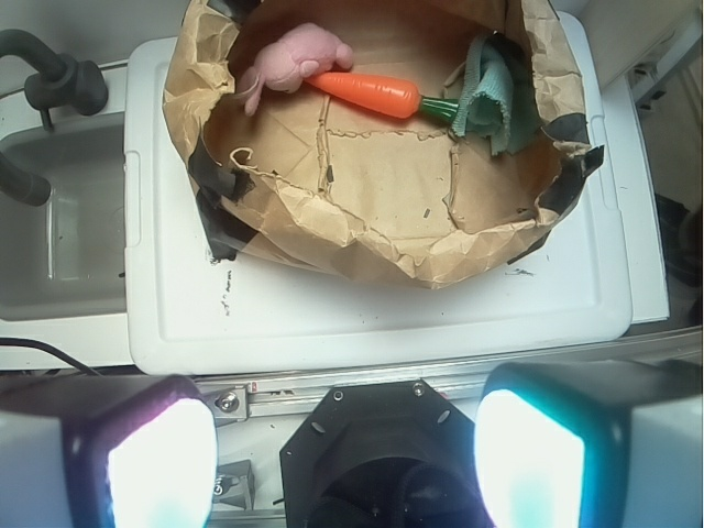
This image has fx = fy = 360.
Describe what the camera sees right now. An open brown paper bag on a white plastic lid holds a pink plush toy, a toy carrot and a green cloth, with a grey sink to the left and the gripper at the bottom.
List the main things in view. paper bag, pink plush toy, orange carrot, green cloth, white lid, grey sink, faucet, gripper
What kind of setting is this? a toy-kitchen-like counter with a sink
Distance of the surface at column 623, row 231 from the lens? approx. 28.9 centimeters
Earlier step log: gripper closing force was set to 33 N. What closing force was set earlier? 33 N
